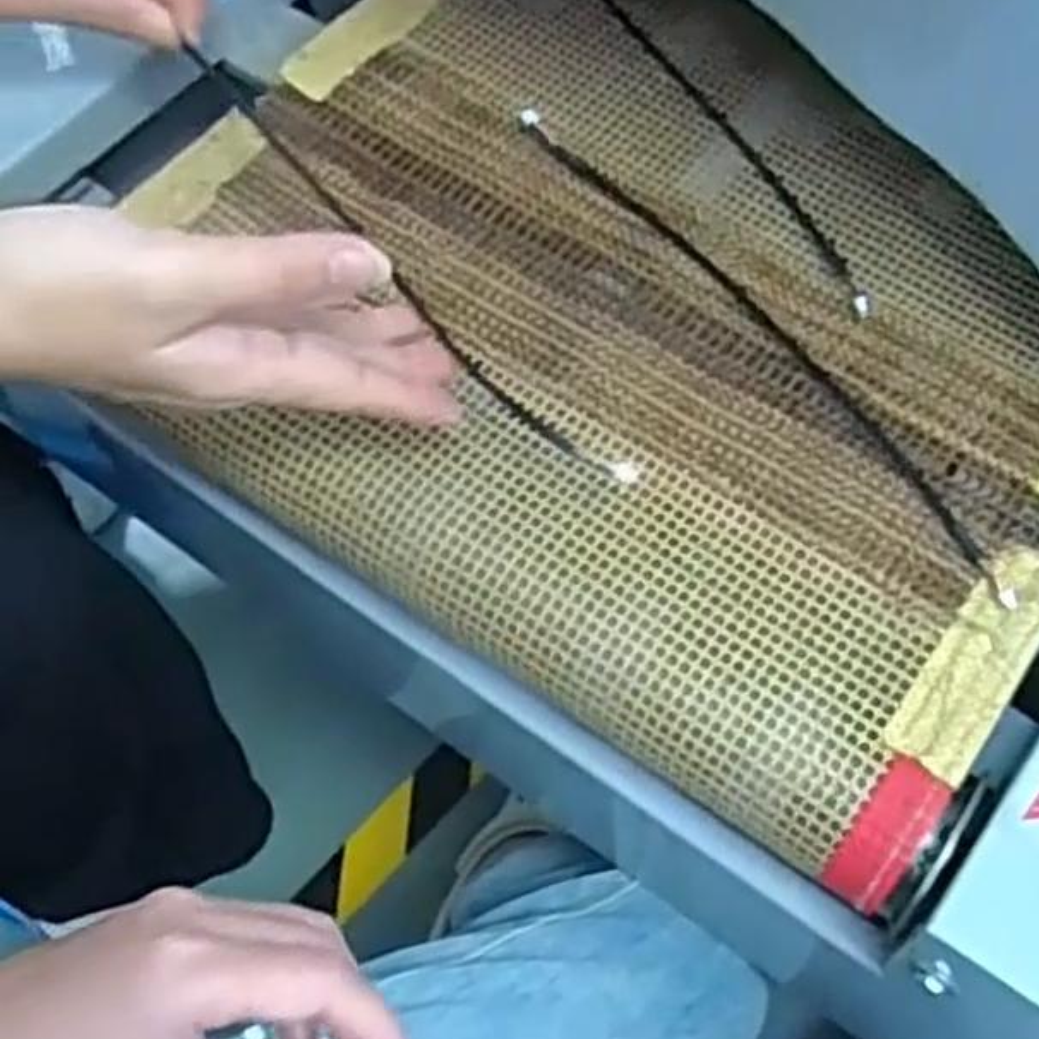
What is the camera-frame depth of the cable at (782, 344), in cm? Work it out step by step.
Edges: (524, 110), (1016, 599)
Actual size across the line of sight: about 26.8 cm
Size in pixels = sqrt((1016 - 524)^2 + (599 - 110)^2) = 694 px
Focal length: about 1280 px
Distance = focal length * actual size / size in pixels = 1280 * 26.8 / 694 = 49.4 cm
